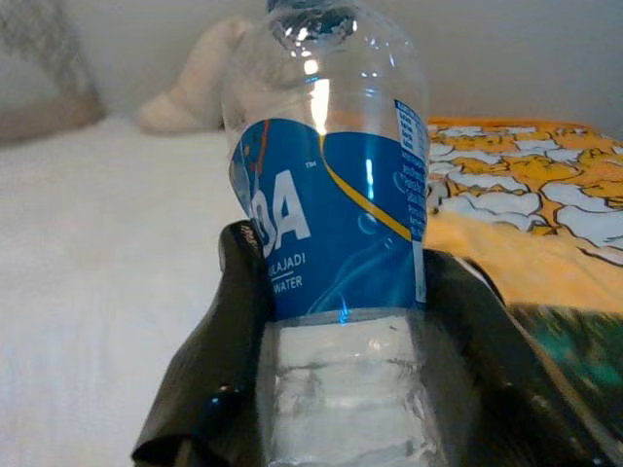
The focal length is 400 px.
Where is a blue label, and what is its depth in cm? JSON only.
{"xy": [334, 201], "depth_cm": 7.9}
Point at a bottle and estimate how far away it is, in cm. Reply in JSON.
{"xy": [325, 89], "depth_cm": 8.9}
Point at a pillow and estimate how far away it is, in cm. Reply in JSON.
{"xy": [46, 60], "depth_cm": 113.0}
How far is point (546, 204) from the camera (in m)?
0.603
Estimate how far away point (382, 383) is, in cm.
7.1
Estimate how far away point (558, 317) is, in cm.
30.1
